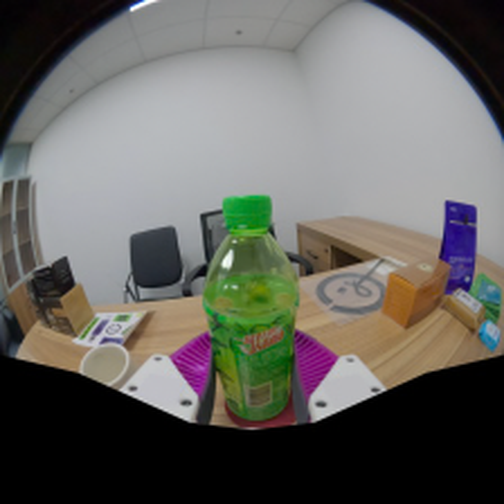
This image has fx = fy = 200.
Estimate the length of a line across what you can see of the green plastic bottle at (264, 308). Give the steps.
Real size ≈ 5.0 cm
Edge pixels: (203, 308), (298, 308)
Size in pixels = 298 − 203 = 95 px
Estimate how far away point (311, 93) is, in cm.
131.4
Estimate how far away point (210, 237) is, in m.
1.04
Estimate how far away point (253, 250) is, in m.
0.10
